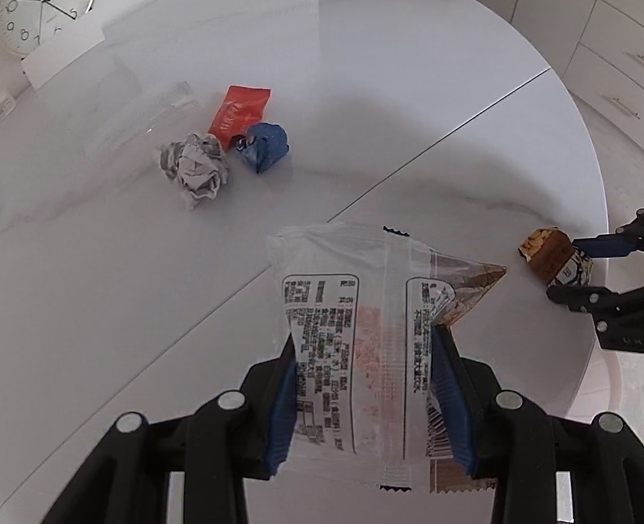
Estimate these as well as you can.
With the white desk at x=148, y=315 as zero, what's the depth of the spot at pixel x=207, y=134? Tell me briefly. Something like 0.050 metres.
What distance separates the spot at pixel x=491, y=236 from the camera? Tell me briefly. 0.253 metres, roughly.
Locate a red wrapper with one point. x=235, y=111
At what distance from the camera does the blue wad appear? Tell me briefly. Somewhere near 0.273 metres.
